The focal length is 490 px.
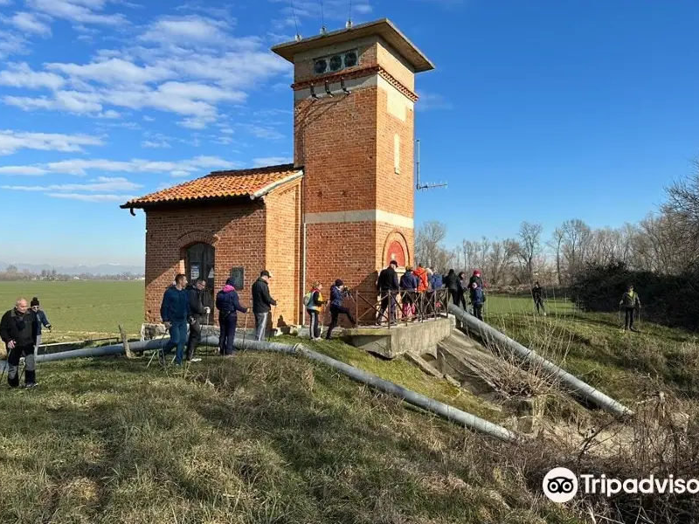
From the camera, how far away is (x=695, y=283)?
69.1 feet

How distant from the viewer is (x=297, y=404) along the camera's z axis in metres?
7.34

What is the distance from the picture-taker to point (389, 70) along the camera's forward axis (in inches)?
533

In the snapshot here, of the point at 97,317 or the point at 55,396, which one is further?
the point at 97,317

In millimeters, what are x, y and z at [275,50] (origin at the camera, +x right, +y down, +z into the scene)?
(-2079, -5960, 13836)

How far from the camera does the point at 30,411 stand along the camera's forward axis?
21.5 ft

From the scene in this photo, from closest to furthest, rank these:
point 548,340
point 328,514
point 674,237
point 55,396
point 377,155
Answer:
point 328,514 < point 55,396 < point 548,340 < point 377,155 < point 674,237

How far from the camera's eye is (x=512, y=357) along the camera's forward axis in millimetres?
10690

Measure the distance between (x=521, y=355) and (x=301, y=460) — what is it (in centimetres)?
799

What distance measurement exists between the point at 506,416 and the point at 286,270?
21.8 feet

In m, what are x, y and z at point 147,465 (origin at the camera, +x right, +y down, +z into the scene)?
(-2.00, 2.00, 4.84)

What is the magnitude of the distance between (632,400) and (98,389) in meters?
11.7

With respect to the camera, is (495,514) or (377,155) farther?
(377,155)

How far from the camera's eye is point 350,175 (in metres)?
13.2

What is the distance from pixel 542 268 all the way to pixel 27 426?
63326 mm

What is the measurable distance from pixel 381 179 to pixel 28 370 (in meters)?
8.89

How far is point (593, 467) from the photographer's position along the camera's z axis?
586 cm

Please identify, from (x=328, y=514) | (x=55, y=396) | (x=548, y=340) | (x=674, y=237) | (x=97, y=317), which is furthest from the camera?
(x=97, y=317)

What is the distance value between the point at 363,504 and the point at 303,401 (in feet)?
9.73

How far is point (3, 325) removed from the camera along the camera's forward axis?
8223 mm

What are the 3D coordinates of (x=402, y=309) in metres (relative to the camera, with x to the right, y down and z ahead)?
(1.34, 1.21, 12.55)

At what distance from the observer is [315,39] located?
1337cm

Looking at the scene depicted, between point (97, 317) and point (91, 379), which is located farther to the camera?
point (97, 317)
